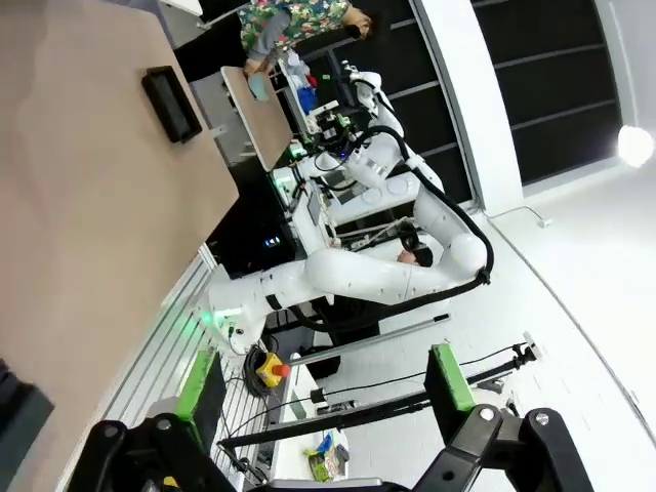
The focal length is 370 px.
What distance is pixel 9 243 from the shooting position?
0.979 ft

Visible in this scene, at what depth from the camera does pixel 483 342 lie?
2968mm

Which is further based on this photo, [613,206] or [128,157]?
[613,206]

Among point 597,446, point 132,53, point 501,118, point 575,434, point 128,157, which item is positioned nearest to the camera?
point 128,157

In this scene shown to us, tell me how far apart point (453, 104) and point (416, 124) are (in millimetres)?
552

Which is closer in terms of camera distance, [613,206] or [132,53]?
[132,53]

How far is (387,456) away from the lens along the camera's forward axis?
7.944 ft

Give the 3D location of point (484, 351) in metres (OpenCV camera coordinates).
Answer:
(1.333, 0.842, 2.883)

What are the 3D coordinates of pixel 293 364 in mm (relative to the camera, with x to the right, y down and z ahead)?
(-112, 375, 1196)

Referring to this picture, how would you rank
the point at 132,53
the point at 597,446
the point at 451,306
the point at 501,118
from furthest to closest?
the point at 501,118 → the point at 451,306 → the point at 597,446 → the point at 132,53

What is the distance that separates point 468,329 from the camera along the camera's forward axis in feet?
10.476

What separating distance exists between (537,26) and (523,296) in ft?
11.780

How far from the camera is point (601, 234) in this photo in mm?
3335

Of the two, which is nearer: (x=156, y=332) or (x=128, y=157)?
(x=128, y=157)

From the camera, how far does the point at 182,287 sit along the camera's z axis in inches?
33.49

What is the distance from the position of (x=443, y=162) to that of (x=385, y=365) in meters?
2.803

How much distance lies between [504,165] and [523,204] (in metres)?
0.645

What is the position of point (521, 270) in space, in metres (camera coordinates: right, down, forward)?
(2.033, 0.191, 3.526)

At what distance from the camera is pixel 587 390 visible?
2.066m

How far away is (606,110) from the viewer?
415.5 cm

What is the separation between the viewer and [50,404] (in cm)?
24.7

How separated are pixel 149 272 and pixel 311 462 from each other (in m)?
0.815

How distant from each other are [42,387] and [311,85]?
14.734 ft
